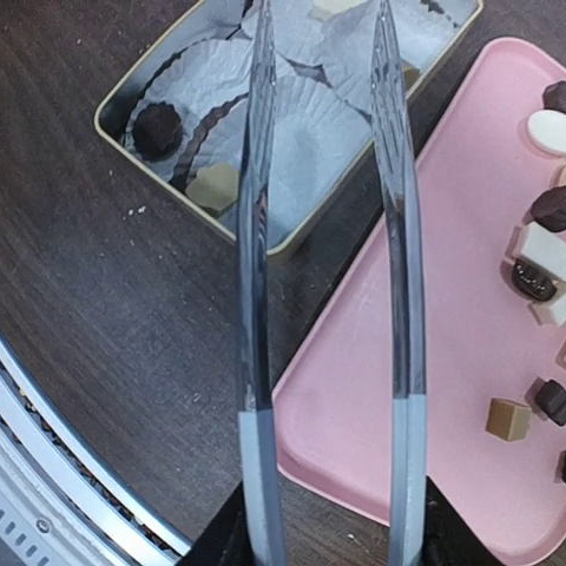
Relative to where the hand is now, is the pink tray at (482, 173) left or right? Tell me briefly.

Should be right.

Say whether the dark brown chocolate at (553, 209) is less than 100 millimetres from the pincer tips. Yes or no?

no

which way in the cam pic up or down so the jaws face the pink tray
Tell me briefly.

Go up to aim at the pink tray.

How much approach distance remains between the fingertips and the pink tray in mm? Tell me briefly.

Around 161 millimetres forward.

